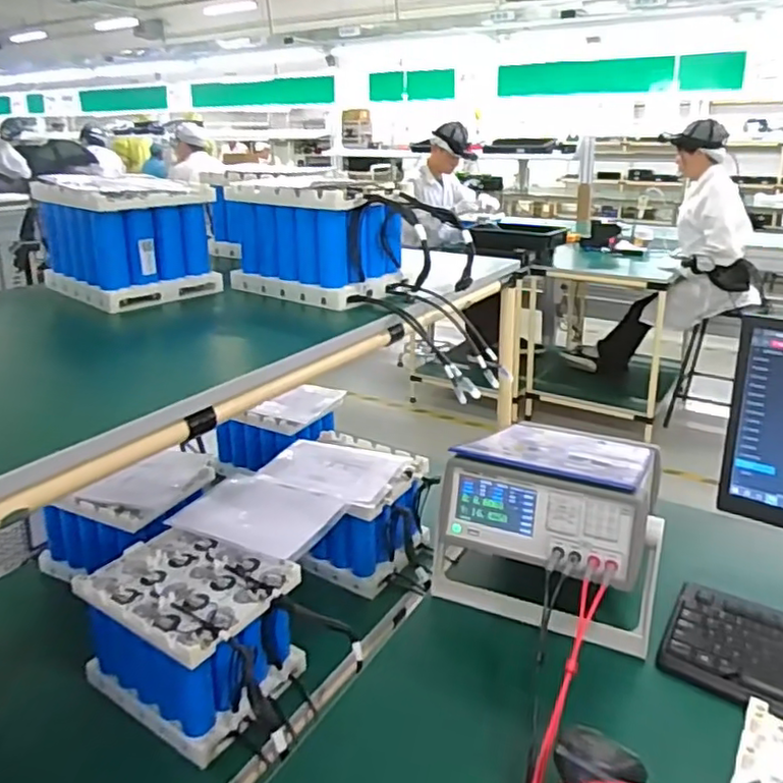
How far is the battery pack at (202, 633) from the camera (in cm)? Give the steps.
Edges: (194, 533), (194, 765)
Actual size ≈ 31.0 cm
Size in pixels = 765 - 533 = 232 px
Focal length ≈ 650 px
Distance from the camera = focal length * actual size / size in pixels = 650 * 31.0 / 232 = 86.9 cm
